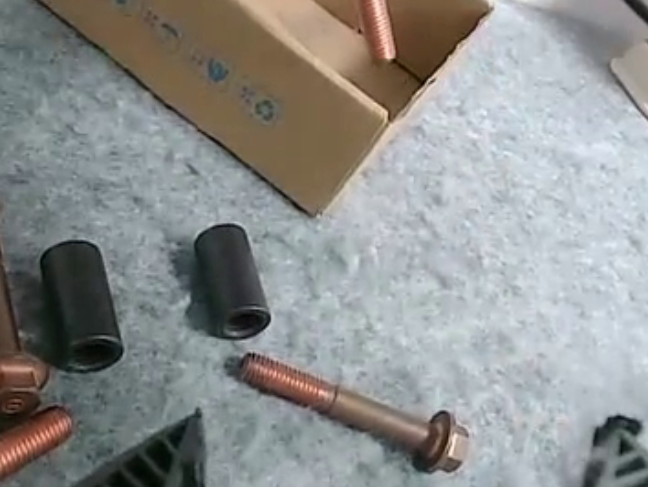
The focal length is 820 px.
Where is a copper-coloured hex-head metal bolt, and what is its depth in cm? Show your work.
Position in the image: (436, 440)
Endpoints: (247, 384), (468, 451)
Span in pixels = sqrt((468 - 247)^2 + (451 - 384)^2) = 231 px
Physical span ≈ 7.2 cm
Depth = focal length * physical span / span in pixels = 820 * 7.2 / 231 = 25.6 cm
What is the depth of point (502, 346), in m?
0.318
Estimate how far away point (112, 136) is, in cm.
29.4
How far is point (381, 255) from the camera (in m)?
0.320
